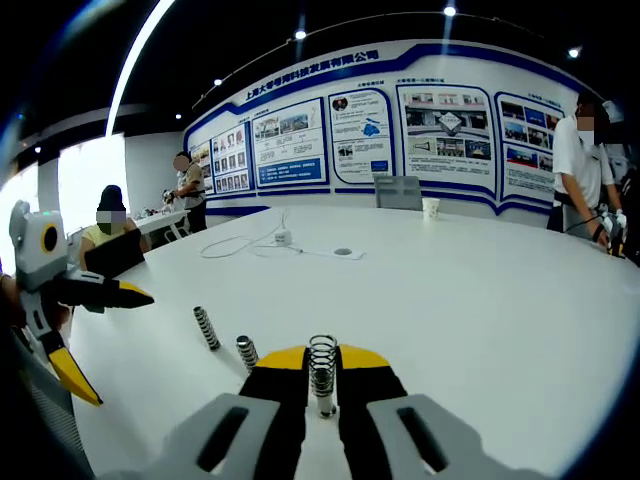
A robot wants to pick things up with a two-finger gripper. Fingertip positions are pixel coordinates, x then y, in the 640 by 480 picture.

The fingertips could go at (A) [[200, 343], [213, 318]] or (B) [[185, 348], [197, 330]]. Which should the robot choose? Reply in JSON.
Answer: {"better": "A", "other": "finger_hits_object"}

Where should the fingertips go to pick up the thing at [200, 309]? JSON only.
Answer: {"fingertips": [[201, 338], [212, 321]]}

